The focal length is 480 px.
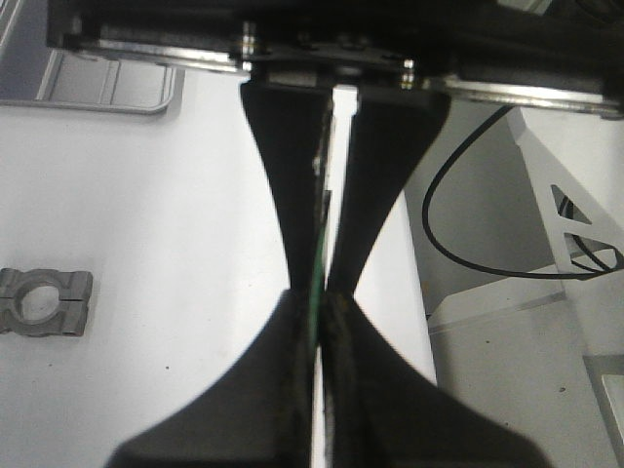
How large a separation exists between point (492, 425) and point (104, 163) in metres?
0.340

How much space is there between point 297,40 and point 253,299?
0.748 feet

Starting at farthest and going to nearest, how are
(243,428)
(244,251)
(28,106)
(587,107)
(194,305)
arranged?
1. (28,106)
2. (244,251)
3. (194,305)
4. (587,107)
5. (243,428)

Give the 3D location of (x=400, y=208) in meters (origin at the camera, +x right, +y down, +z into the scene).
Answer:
(0.067, -0.003, 0.364)

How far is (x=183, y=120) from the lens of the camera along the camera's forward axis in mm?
377

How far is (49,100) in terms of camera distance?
14.24 inches

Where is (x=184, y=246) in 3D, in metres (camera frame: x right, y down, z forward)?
(-0.087, 0.023, 0.325)

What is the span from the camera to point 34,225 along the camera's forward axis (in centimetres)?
31.8

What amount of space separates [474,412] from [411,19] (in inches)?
3.18

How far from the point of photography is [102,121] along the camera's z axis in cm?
36.6

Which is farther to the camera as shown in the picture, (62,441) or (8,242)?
(8,242)

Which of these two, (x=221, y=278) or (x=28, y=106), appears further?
(x=28, y=106)

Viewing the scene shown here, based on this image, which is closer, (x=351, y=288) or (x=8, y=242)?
(x=351, y=288)

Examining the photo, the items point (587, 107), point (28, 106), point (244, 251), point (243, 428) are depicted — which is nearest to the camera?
point (243, 428)

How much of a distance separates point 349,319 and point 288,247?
32 millimetres

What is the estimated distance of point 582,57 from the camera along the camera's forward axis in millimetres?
116

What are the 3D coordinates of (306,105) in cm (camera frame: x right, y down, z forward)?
(-0.1, -2.6, 11.5)

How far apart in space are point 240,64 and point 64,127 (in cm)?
29.8

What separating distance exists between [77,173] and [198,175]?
83mm

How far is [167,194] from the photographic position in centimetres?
34.3

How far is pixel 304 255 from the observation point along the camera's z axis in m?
0.131

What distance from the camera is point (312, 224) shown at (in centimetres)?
12.7

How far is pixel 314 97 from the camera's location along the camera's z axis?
11.4 centimetres
